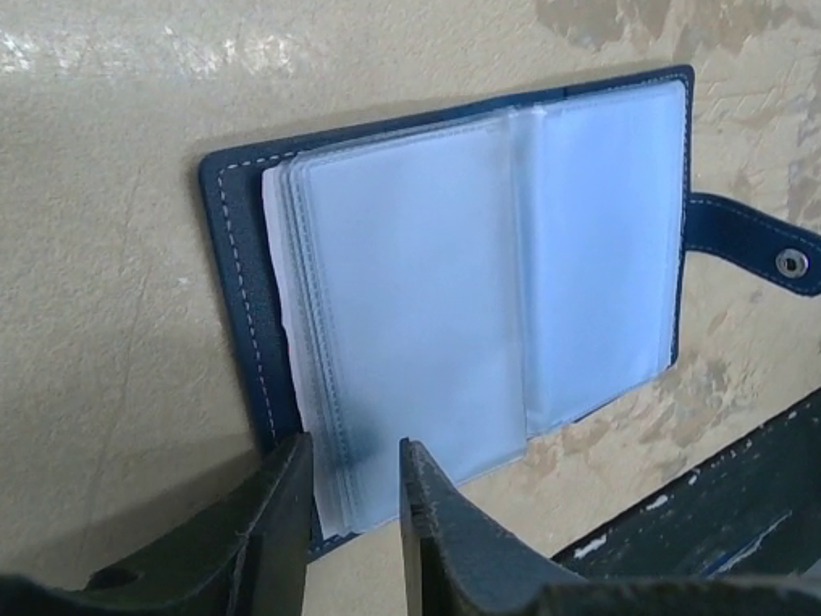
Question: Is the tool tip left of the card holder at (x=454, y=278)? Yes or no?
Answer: Yes

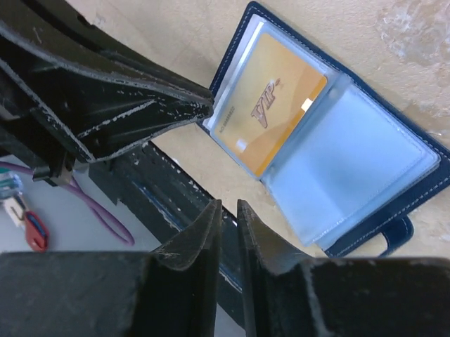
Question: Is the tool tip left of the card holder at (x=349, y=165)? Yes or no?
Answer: Yes

